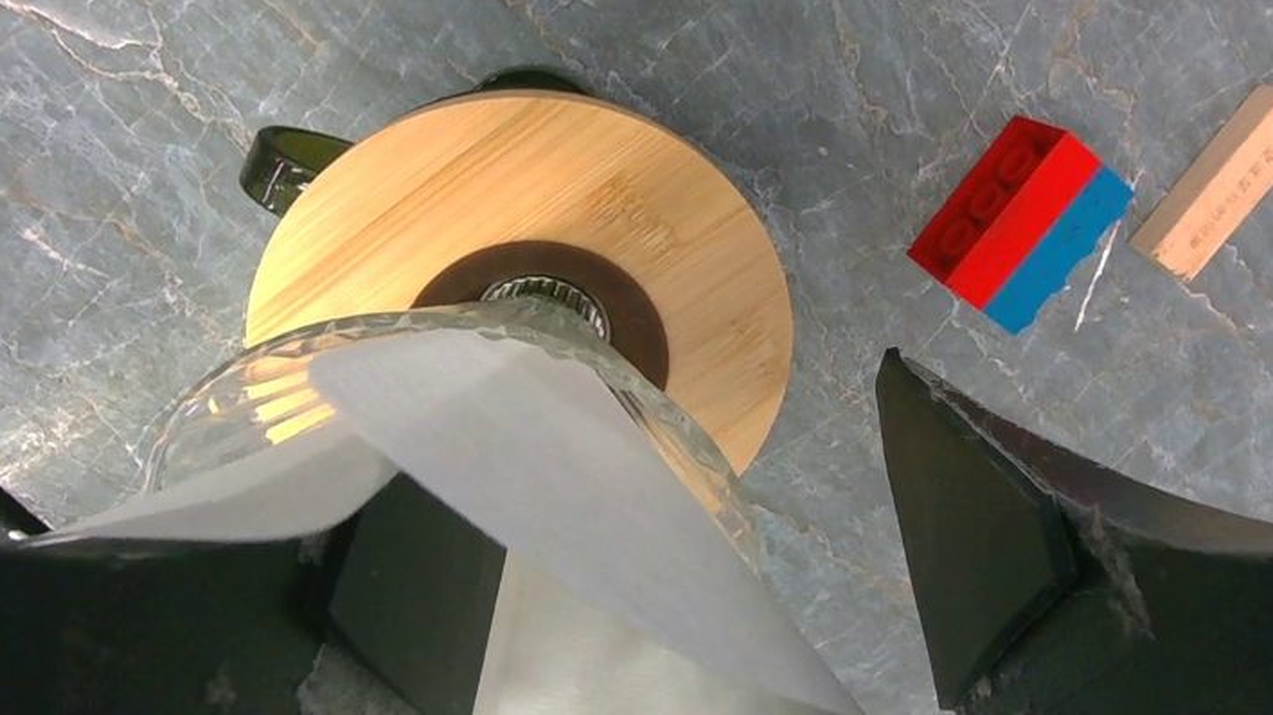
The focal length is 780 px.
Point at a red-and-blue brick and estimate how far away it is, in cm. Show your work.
Position in the image: (1025, 216)
Edges: (962, 297), (1083, 145)
Span in the image = √((1083 − 962)² + (297 − 145)²) = 194 px
Physical span ≈ 6.3 cm
Distance from the camera = focal length × physical span ÷ span in the image = 780 × 6.3 ÷ 194 = 25.3 cm
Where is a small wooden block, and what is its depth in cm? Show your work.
Position in the image: (1263, 139)
Edges: (1198, 157), (1254, 205)
Span in the image = √((1254 − 1198)² + (205 − 157)²) = 74 px
Physical span ≈ 2.7 cm
Distance from the camera = focal length × physical span ÷ span in the image = 780 × 2.7 ÷ 74 = 28.5 cm
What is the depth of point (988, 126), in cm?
27.8
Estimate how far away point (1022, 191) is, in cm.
25.5
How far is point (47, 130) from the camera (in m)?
0.223
